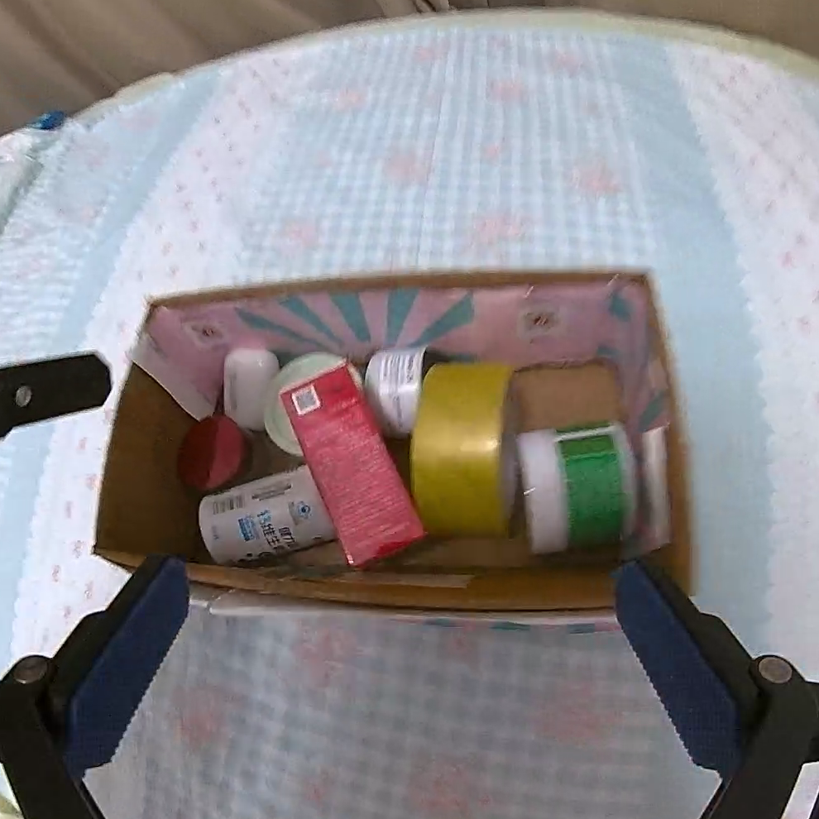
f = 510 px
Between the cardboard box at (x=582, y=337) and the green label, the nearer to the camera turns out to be the green label.
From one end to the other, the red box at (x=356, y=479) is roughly 100 millimeters.
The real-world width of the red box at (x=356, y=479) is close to 40 millimeters.
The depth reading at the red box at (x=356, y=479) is 250 millimeters.
